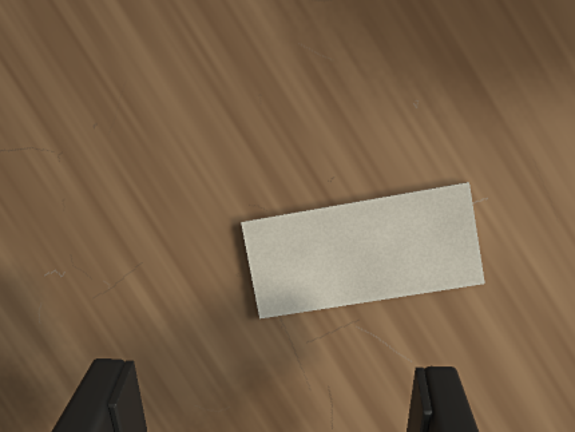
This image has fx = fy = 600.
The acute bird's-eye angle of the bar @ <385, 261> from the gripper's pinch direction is 12°.
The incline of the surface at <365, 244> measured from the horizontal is 0°.
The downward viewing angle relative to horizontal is 80°.
